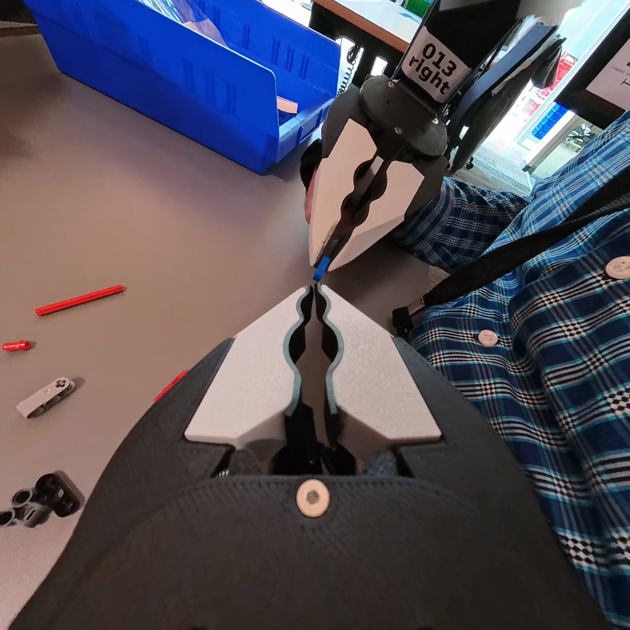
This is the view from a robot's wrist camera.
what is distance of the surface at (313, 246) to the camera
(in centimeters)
14.6cm

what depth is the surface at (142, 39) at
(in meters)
0.250m

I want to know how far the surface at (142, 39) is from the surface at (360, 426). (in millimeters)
383mm

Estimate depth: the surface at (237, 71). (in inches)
9.5in

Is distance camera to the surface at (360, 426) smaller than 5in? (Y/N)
Y

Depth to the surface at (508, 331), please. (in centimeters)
17.0cm

